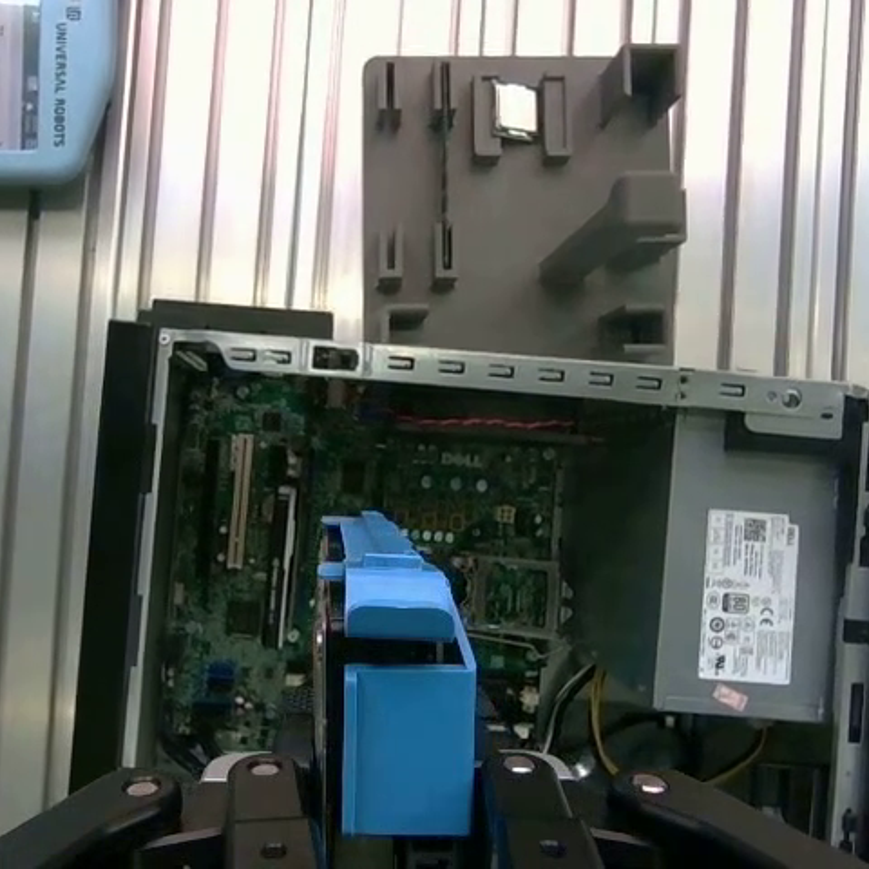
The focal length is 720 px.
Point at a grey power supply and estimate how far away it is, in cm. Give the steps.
Location: (744, 582)
Edge pixels: (694, 713), (719, 415)
Size in pixels = sqrt((719 - 694)^2 + (713 - 415)^2) = 299 px
Actual size ≈ 13.7 cm
Depth = focal length * actual size / size in pixels = 720 * 13.7 / 299 = 33.0 cm
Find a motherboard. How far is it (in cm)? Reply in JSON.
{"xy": [377, 475], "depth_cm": 46.8}
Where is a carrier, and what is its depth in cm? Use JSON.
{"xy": [401, 706], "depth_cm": 11.2}
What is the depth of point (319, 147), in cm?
49.4
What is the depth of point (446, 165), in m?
0.482
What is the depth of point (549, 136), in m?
0.477
